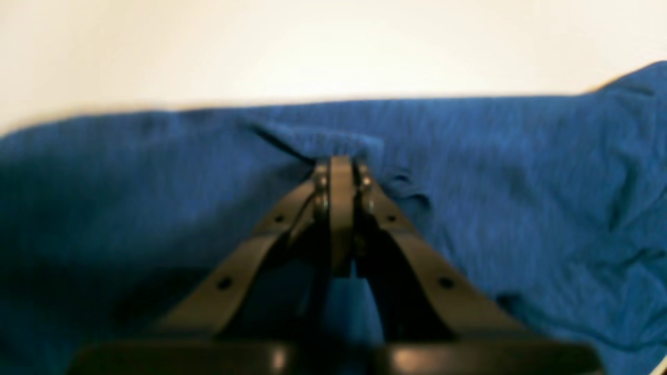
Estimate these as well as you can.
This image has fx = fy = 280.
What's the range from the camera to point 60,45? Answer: 110 millimetres
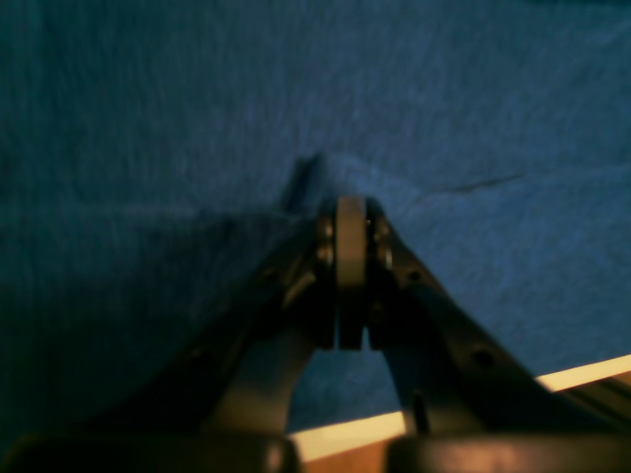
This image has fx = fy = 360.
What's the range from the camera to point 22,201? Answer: 127 millimetres
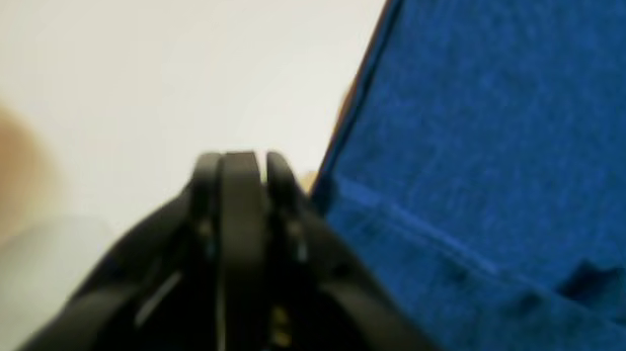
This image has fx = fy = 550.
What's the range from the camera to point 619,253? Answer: 225 millimetres
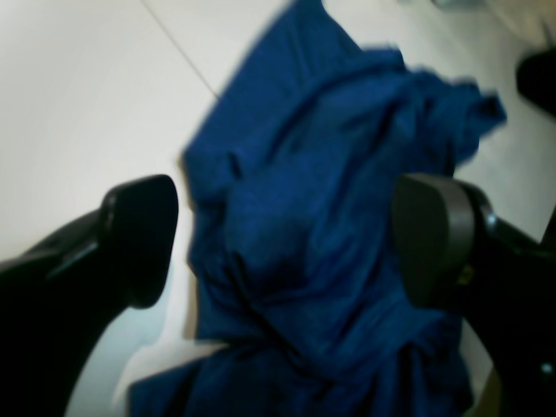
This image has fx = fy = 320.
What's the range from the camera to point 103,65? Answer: 187 millimetres
